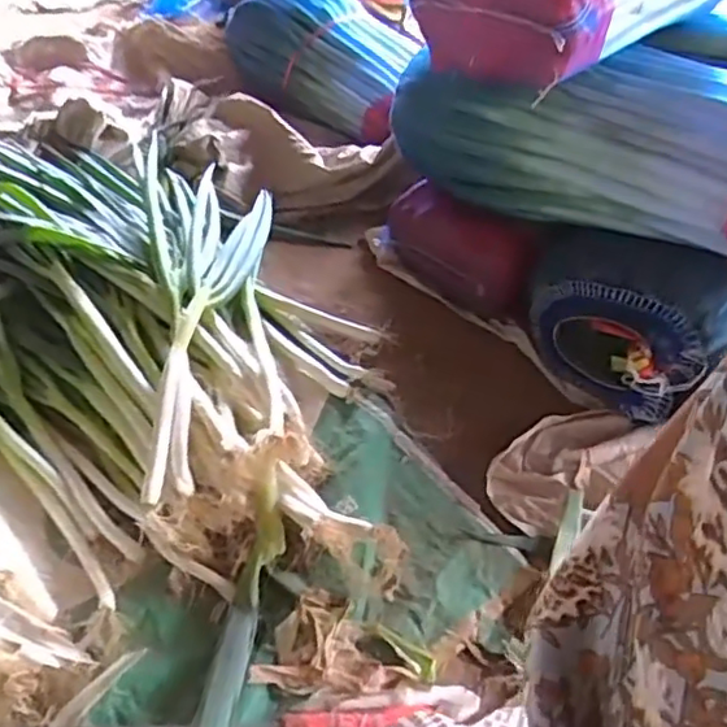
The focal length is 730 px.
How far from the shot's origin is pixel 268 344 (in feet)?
3.75

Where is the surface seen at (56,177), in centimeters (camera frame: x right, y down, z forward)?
(-55.0, -33.6, 131.8)

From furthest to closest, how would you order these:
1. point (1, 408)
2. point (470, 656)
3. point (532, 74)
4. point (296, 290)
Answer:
point (296, 290) → point (1, 408) → point (532, 74) → point (470, 656)

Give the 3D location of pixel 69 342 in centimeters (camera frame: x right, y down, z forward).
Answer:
(-42.3, -3.3, 107.3)

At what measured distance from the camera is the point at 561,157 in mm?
985

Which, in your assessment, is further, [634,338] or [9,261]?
[9,261]

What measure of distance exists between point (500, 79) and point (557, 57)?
0.391 feet

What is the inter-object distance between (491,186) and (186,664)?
0.74 meters

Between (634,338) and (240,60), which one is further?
(240,60)

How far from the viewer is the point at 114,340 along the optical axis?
3.478 feet

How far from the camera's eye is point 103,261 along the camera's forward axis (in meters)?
1.13

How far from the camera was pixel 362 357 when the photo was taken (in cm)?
114.2

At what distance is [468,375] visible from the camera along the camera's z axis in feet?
3.72

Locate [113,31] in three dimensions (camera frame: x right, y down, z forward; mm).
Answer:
(-678, -903, 1962)

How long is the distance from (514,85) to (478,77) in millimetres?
60

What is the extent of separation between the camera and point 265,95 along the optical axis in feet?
5.85

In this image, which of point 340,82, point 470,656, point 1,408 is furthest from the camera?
point 340,82

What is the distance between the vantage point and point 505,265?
1129 millimetres

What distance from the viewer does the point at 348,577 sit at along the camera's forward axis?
2.816 feet

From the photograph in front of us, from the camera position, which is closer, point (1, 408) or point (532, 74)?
point (532, 74)

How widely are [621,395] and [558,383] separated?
0.11 meters

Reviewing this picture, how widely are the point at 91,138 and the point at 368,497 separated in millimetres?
968

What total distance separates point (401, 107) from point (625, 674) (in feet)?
3.42
